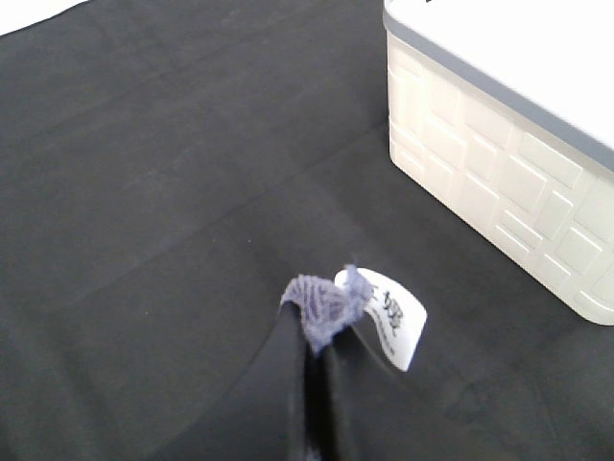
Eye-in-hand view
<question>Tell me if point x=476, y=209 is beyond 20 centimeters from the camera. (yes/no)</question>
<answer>yes</answer>
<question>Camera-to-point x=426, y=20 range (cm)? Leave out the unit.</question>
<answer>40.9</answer>
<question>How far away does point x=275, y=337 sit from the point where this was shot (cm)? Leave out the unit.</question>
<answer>9.6</answer>
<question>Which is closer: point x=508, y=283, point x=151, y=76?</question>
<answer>point x=508, y=283</answer>
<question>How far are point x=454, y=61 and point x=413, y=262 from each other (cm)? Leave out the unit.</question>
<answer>21.8</answer>
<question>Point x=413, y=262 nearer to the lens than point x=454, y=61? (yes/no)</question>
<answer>no</answer>
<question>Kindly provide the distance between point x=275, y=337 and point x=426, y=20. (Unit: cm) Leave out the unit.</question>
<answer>38.1</answer>
